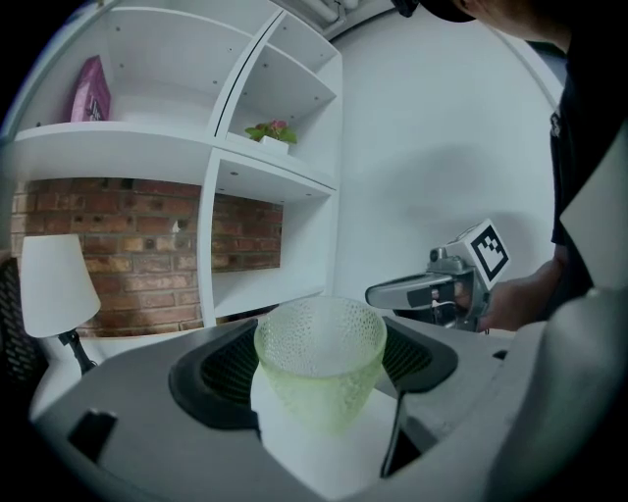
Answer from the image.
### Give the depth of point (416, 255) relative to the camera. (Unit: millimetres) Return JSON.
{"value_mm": 399}

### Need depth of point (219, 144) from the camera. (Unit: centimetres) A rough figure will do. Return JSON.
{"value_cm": 17}

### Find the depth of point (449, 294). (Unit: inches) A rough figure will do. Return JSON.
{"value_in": 5}

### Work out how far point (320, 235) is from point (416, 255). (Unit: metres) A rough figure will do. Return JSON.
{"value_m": 0.30}

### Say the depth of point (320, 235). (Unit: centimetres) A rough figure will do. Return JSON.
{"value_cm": 38}

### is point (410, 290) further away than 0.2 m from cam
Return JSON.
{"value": false}

